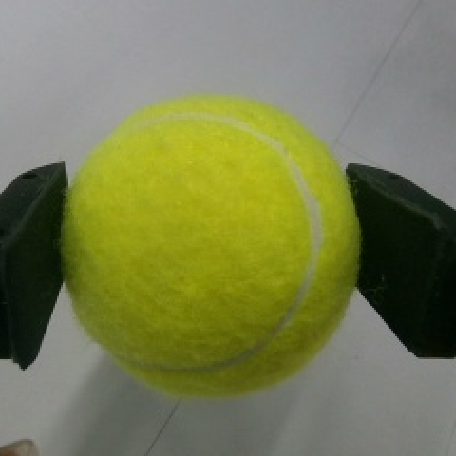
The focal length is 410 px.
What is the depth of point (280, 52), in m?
0.234
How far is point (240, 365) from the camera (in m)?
0.083
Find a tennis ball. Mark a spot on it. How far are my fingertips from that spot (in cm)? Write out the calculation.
Where the fingertips would meet: at (196, 210), depth: about 10.8 cm
Tennis ball: at (209, 234), depth: about 7.9 cm
Forward = object depth - fingertip depth = 7.9 - 10.8 = -2.9 cm
Right of the fingertips: about 0.1 cm
Down from the fingertips: about 0.6 cm
Distance = sqrt(forward^2 + right^2 + down^2) = sqrt((-2.9)^2 + 0.1^2 + 0.6^2) = 3.0 cm
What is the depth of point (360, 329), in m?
0.169
